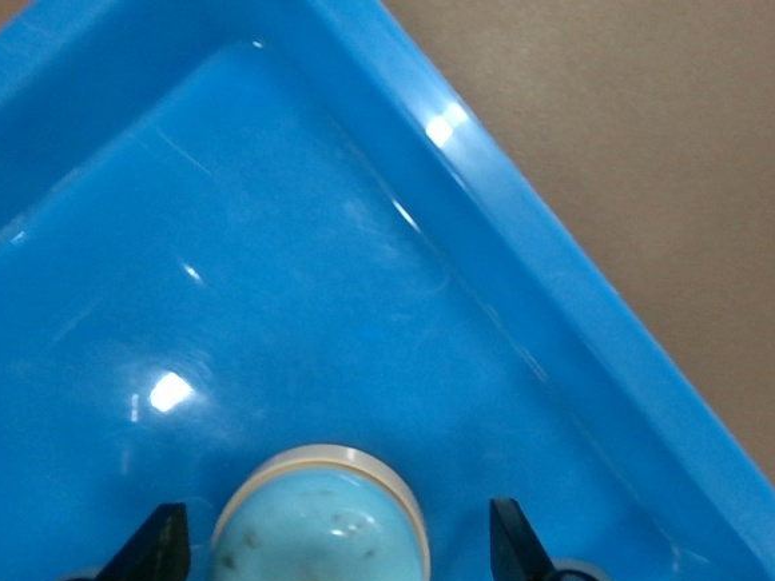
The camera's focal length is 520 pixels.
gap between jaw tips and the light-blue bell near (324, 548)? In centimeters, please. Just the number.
3.8
